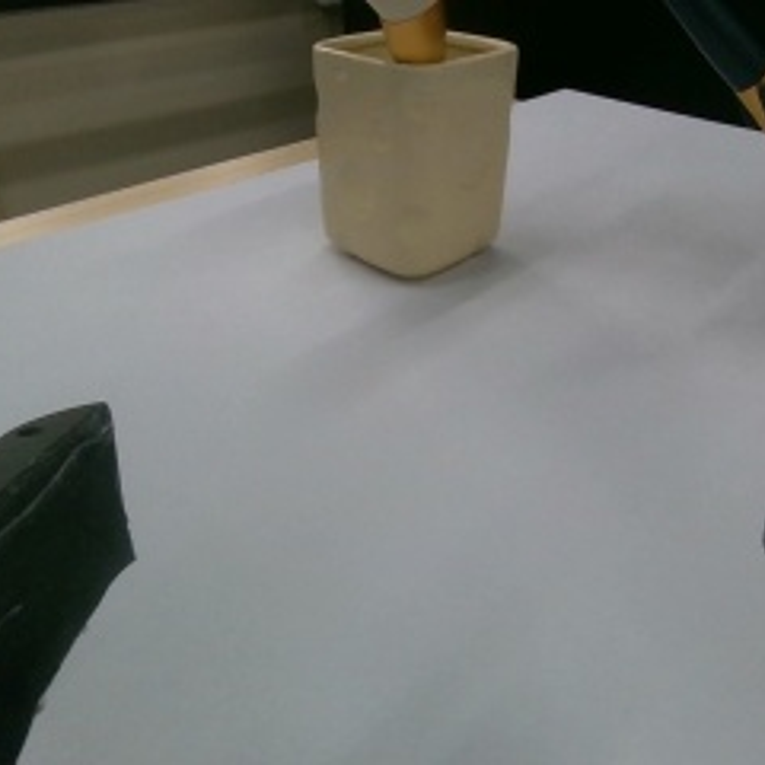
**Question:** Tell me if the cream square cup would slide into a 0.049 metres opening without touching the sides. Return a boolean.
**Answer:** False

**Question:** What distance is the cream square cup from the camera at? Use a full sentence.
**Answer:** The camera depth at the cream square cup is 0.314 metres.

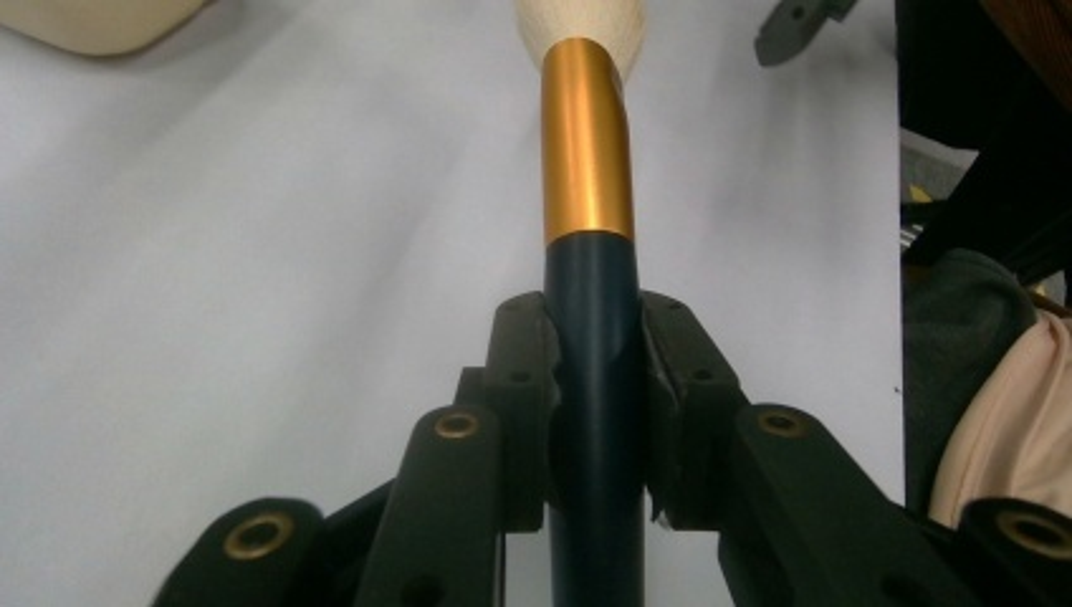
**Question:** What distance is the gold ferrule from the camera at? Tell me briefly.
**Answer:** The camera depth at the gold ferrule is 0.093 metres.

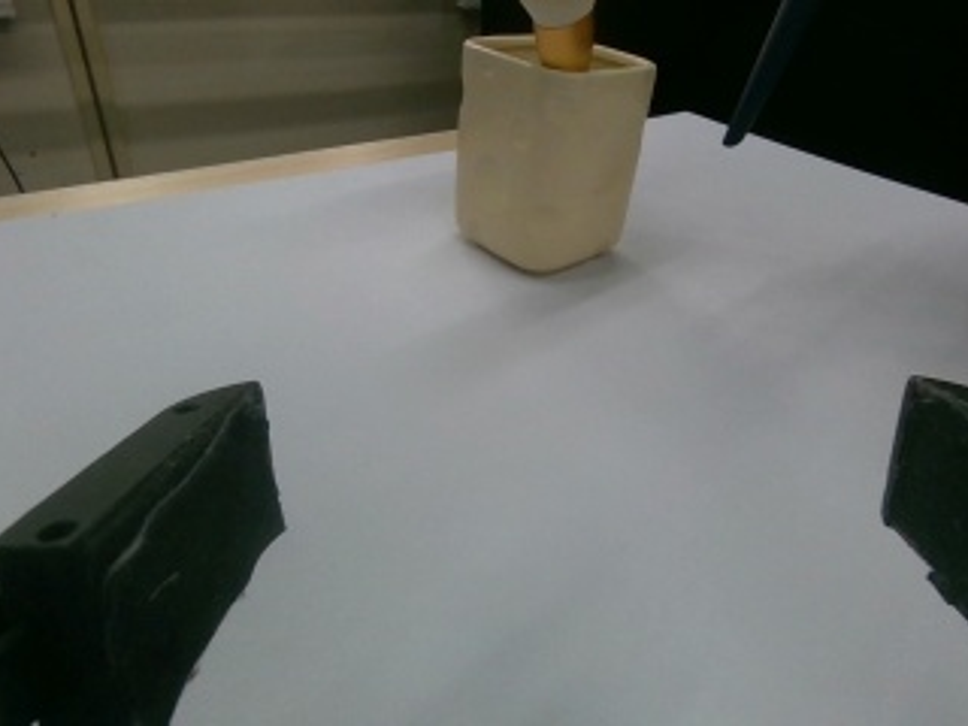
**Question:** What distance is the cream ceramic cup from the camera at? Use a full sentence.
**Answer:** The camera depth at the cream ceramic cup is 0.312 metres.

